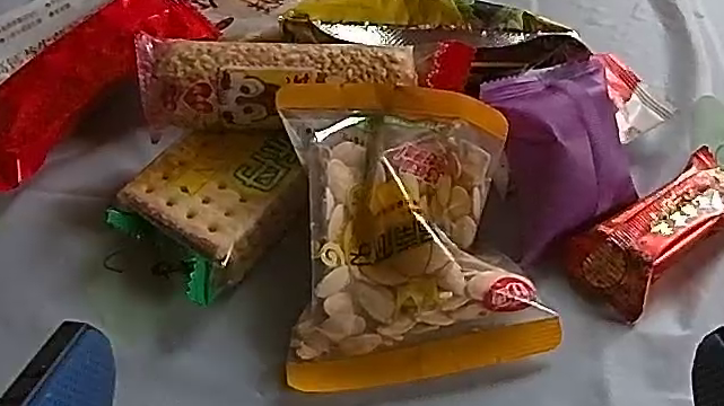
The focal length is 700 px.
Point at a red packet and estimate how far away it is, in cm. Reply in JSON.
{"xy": [27, 115], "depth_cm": 25.3}
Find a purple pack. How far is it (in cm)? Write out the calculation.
Location: (567, 156)
Opposite edges: (538, 69), (578, 229)
Size in pixels = sqrt((578 - 538)^2 + (229 - 69)^2) = 165 px
Real size: about 5.7 cm
Depth = focal length * real size / size in pixels = 700 * 5.7 / 165 = 24.2 cm
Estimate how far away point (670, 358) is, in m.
0.203
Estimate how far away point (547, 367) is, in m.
0.202
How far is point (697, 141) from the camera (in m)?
0.276
